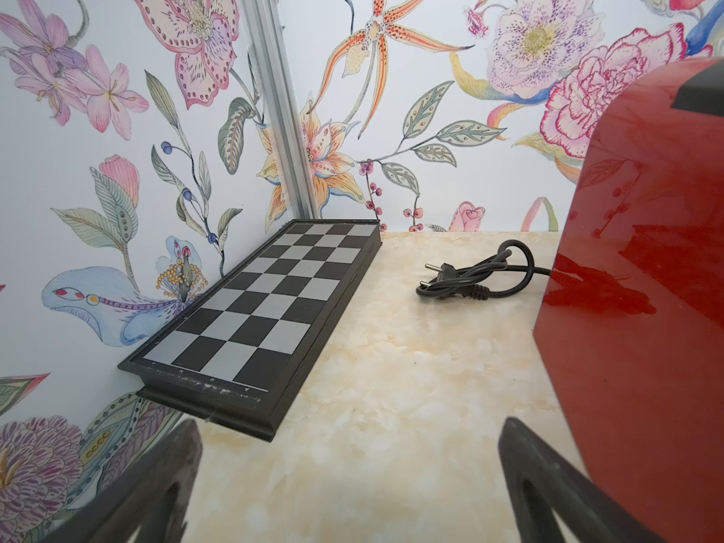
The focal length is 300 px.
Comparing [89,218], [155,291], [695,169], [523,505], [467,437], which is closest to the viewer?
[523,505]

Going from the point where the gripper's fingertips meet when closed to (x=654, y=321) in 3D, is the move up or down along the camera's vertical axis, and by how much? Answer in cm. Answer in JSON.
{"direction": "up", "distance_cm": 2.7}

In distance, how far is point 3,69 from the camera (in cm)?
19.4

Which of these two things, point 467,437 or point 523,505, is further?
point 467,437

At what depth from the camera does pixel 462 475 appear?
0.659 ft

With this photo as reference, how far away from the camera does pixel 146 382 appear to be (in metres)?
0.270

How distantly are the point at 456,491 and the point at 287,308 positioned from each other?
20.1 centimetres

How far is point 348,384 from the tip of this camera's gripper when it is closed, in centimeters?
17.9

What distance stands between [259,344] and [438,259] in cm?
25.9

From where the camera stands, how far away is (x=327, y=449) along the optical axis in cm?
22.5

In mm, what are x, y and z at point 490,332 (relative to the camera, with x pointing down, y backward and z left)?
(55, -300, -123)

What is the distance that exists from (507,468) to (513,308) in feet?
0.839

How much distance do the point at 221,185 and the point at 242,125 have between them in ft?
0.310

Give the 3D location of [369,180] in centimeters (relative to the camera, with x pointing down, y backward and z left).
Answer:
(-14.4, -51.2, -1.1)

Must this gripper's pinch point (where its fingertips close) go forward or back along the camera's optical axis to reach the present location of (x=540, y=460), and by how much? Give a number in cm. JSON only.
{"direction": "back", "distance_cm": 1.7}

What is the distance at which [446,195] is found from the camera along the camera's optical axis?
489 mm

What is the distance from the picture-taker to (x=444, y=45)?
39.5cm

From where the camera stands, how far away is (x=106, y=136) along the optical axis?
255 mm

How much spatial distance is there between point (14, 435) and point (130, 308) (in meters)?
0.108

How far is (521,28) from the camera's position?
367 millimetres

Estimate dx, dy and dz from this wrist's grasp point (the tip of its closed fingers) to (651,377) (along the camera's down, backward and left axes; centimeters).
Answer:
(-0.3, -4.9, -13.6)

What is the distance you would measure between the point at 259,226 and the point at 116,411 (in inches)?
10.60

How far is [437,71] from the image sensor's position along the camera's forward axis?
1.348ft

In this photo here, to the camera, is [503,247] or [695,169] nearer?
[695,169]

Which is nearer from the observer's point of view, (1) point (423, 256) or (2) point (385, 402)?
(2) point (385, 402)

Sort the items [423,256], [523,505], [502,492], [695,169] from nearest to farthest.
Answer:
[523,505]
[695,169]
[502,492]
[423,256]

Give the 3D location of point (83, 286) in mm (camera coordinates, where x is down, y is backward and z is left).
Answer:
(11, -245, 232)
